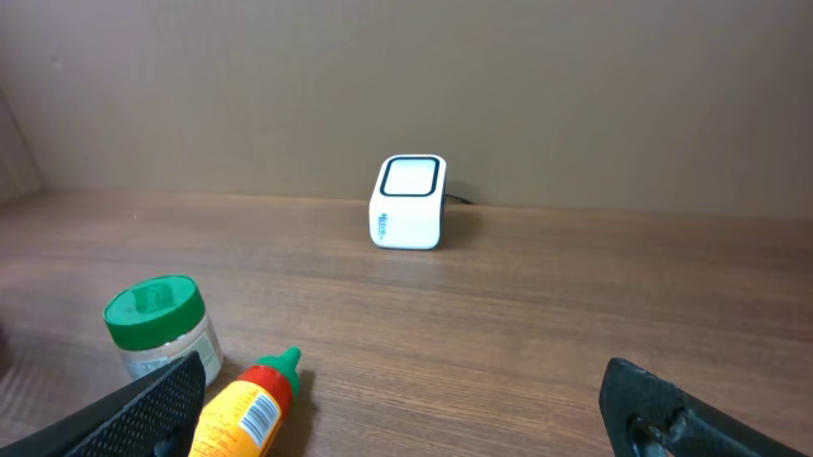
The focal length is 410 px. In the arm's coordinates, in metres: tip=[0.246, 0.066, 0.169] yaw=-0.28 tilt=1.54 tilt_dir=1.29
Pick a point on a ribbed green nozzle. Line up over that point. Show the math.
Ribbed green nozzle: at (283, 362)
Where the gripper would land: below the picture
Error right in the picture ≈ -0.102 m
Error up in the picture ≈ 0.165 m
Picture right, in the arm's axes = (cos(yaw), sin(yaw)) = (cos(-0.28), sin(-0.28)) = (0.961, -0.276)
Picture up, in the arm's axes = (-sin(yaw), cos(yaw)) = (0.276, 0.961)
Move = error right · picture right + error up · picture up = -0.102 · (0.961, -0.276) + 0.165 · (0.276, 0.961) = (-0.052, 0.187) m
New position = tip + move = (0.246, 0.066) + (-0.052, 0.187) = (0.194, 0.253) m
Length of the move = √((-0.052)² + 0.187²) = 0.194 m
Lined up to begin with (within 0.02 m)? 0.194 ≥ 0.02, so no
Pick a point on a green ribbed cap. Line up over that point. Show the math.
Green ribbed cap: at (154, 312)
Where the gripper would land: below the picture
Error right in the picture ≈ -0.188 m
Error up in the picture ≈ 0.168 m
Picture right, in the arm's axes = (cos(yaw), sin(yaw)) = (cos(-0.28), sin(-0.28)) = (0.961, -0.276)
Picture up, in the arm's axes = (-sin(yaw), cos(yaw)) = (0.276, 0.961)
Move = error right · picture right + error up · picture up = -0.188 · (0.961, -0.276) + 0.168 · (0.276, 0.961) = (-0.134, 0.213) m
New position = tip + move = (0.246, 0.066) + (-0.134, 0.213) = (0.112, 0.279) m
Length of the move = √((-0.134)² + 0.213²) = 0.252 m
Lined up to begin with (within 0.02 m)? 0.252 ≥ 0.02, so no
